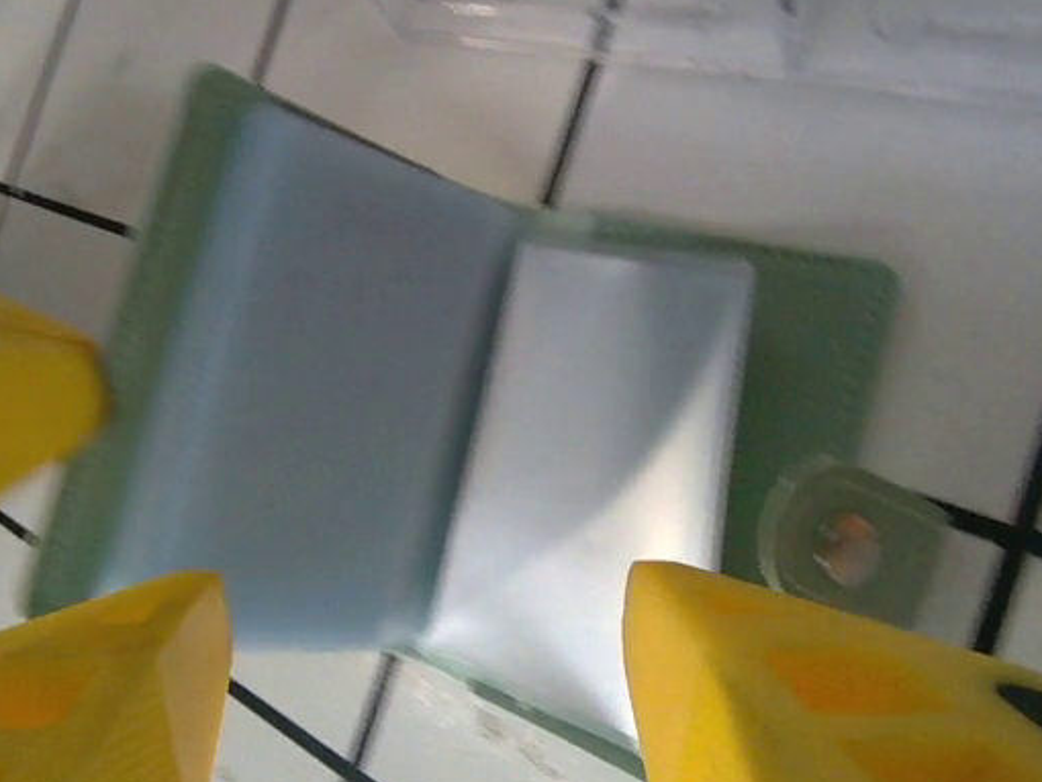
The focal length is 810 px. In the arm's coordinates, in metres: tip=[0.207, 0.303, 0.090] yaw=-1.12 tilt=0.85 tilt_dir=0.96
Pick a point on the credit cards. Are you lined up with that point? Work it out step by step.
Credit cards: pixel (609, 429)
Where the gripper would land if lowered vertically: (609, 571)
Error right in the image: about 0.003 m
Error up in the image: about 0.027 m
Image right, in the arm's axes = (cos(yaw), sin(yaw)) = (cos(-1.12), sin(-1.12)) = (0.436, -0.900)
Image up, in the arm's axes = (-sin(yaw), cos(yaw)) = (0.900, 0.436)
Move = error right * image right + error up * image up = 0.003 * (0.436, -0.900) + 0.027 * (0.900, 0.436) = (0.026, 0.009) m
Target = tip + move = (0.207, 0.303) + (0.026, 0.009) = (0.233, 0.312) m
Length of the move = sqrt(0.026^2 + 0.009^2) = 0.028 m
Lined up (within 0.02 m)? 0.028 >= 0.02, so no
